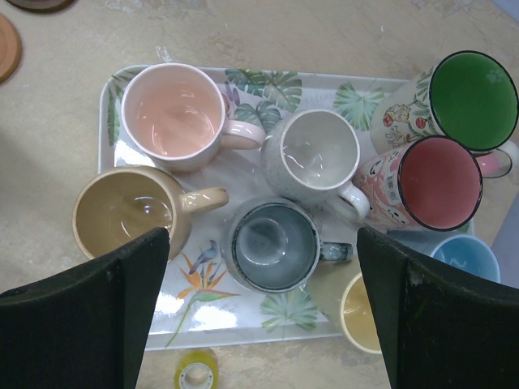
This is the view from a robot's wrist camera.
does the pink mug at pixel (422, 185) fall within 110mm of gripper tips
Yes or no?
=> No
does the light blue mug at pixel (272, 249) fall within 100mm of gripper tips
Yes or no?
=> No
